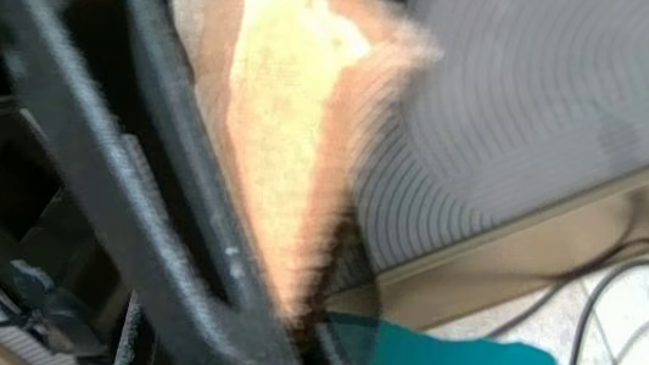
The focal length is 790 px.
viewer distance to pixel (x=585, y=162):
89.1 cm.
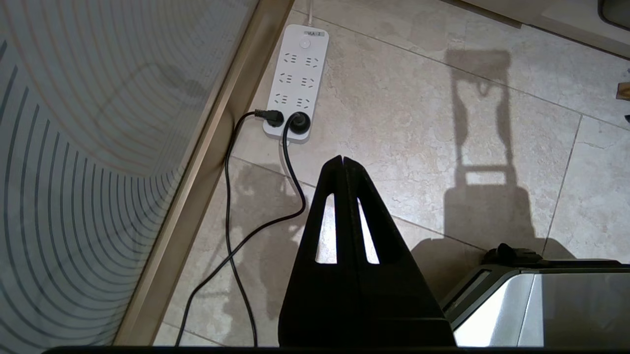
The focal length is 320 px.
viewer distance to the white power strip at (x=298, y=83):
60.3 cm.
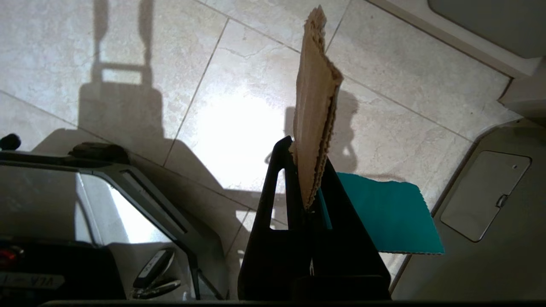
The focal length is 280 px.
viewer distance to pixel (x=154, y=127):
56.3 cm.
